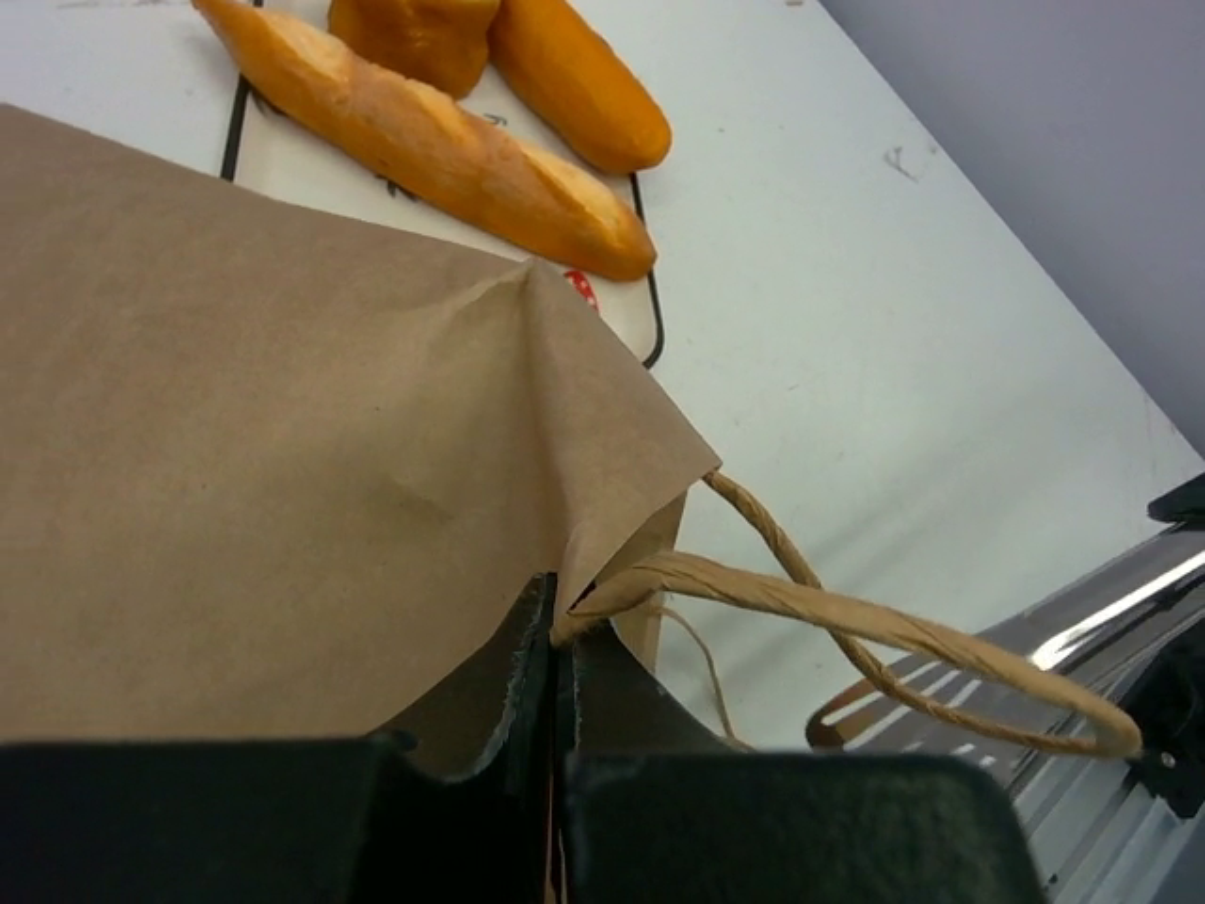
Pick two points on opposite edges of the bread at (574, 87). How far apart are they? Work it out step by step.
Real size ≈ 6.6 cm
Endpoints: (544, 118), (611, 51)
Size in the image = √((611 - 544)² + (118 - 51)²) = 95 px
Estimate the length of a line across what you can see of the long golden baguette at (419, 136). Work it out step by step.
Real size ≈ 6.1 cm
Endpoints: (395, 181), (443, 94)
Size in the image = √((443 - 395)² + (181 - 94)²) = 99 px
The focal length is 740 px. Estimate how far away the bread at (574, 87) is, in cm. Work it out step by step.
Distance = focal length × real size / size in the image = 740 × 6.6 / 95 = 51.4 cm
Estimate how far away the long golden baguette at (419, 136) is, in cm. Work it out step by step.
Distance = focal length × real size / size in the image = 740 × 6.1 / 99 = 45.6 cm
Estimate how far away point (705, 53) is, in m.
0.69
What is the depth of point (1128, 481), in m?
0.62
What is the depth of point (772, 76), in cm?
71.1
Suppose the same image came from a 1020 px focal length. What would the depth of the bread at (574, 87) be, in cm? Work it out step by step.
Distance = focal length × real size / size in the image = 1020 × 6.6 / 95 = 70.9 cm
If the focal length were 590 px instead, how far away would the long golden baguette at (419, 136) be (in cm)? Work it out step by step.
Distance = focal length × real size / size in the image = 590 × 6.1 / 99 = 36.4 cm
